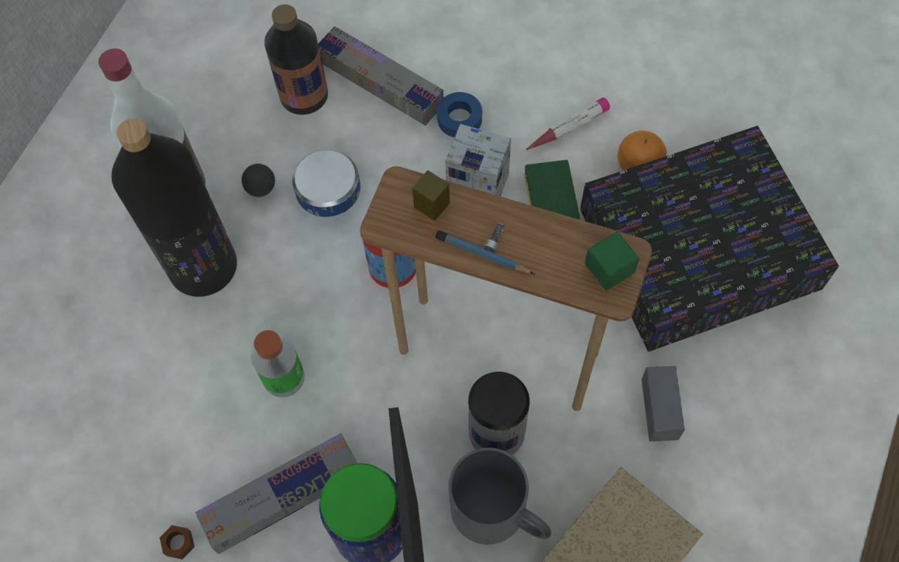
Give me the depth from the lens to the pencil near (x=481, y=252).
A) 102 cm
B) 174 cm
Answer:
A) 102 cm
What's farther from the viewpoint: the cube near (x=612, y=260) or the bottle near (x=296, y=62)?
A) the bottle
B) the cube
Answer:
A) the bottle
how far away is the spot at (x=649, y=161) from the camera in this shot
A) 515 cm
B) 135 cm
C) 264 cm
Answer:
B) 135 cm
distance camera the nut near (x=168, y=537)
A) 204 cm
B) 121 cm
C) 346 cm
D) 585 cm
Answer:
B) 121 cm
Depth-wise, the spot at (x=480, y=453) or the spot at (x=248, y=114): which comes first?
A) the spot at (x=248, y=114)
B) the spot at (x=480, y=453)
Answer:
B) the spot at (x=480, y=453)
